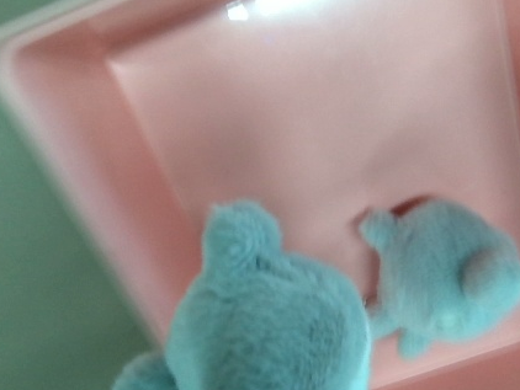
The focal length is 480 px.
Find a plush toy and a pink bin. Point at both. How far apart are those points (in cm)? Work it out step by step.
Plush toy: at (454, 276), depth ≈ 25.9 cm
Pink bin: at (322, 85), depth ≈ 27.7 cm
Offset in the image plane ≈ 13.1 cm
Depth offset = 27.7 - 25.9 = 1.8 cm
Distance = √(offset in the image plane² + depth offset²) = √(13.1² + 1.8²) = 13.2 cm
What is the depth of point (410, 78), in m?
0.28
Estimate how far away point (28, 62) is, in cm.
19.1
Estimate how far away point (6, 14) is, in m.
0.25
